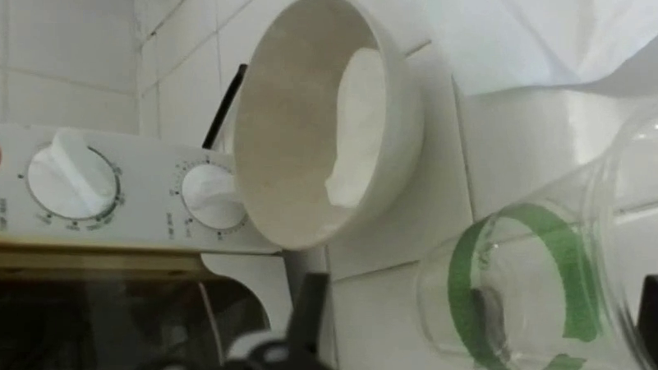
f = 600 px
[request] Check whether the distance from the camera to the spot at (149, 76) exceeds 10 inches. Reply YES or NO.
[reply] YES.
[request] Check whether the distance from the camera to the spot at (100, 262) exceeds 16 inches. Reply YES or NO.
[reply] NO.
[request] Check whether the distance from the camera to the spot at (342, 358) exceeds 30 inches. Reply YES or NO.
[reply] NO.
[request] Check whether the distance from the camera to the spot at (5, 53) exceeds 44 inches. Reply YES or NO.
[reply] NO.
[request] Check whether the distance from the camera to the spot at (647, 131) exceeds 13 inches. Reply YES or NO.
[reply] NO.
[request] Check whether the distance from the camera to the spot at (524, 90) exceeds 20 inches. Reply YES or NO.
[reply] NO.
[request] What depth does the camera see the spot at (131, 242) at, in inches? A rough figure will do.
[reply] 12 inches.
